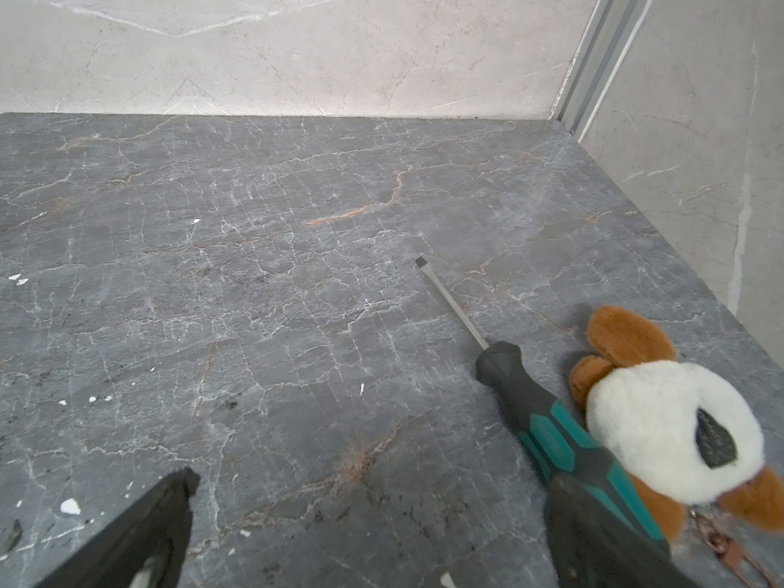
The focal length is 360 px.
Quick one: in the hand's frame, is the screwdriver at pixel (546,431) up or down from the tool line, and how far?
You'd move 4.4 centimeters down.
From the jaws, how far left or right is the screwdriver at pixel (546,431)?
Approximately 7.6 centimeters to the right.
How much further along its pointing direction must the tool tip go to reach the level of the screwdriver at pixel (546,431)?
About 5.9 centimeters along the axis.
